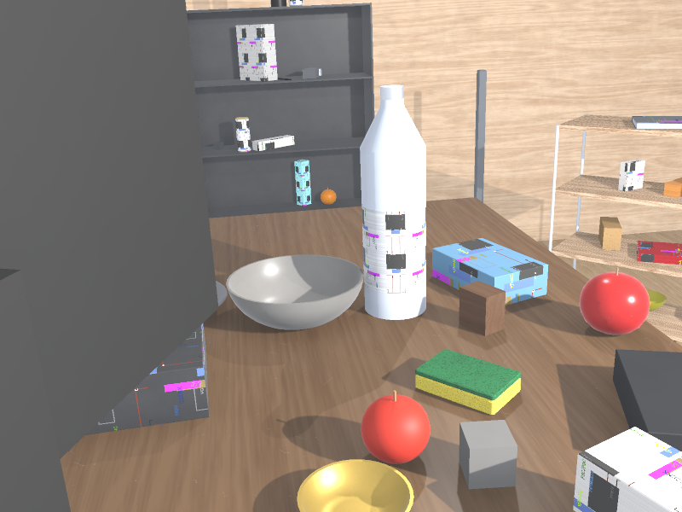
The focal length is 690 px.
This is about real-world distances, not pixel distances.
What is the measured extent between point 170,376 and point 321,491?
0.212 meters

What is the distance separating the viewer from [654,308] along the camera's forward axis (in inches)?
83.42

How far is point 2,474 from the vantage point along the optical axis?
356 millimetres

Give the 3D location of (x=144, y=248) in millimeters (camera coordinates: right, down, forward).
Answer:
(-151, -6, 529)

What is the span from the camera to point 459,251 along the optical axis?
106.8 centimetres

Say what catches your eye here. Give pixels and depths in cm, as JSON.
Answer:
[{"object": "cube", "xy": [488, 454], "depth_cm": 59.7}, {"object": "box", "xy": [490, 269], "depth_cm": 98.9}, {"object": "bottle", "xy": [394, 212], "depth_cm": 90.0}, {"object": "bowl", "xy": [295, 288], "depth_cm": 103.1}]

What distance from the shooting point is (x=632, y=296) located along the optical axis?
840mm

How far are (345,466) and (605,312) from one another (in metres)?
0.415

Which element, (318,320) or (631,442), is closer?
(631,442)

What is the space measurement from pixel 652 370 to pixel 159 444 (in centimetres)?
51.1

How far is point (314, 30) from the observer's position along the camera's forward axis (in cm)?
280.7

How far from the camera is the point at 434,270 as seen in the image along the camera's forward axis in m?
1.093

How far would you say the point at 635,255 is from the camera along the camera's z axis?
6.780 feet

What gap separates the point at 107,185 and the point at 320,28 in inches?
98.07

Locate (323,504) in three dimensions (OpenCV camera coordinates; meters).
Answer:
(-0.015, 0.212, 0.588)

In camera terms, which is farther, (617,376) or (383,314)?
(383,314)

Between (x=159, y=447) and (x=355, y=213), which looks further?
(x=355, y=213)

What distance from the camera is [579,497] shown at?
1.772 feet
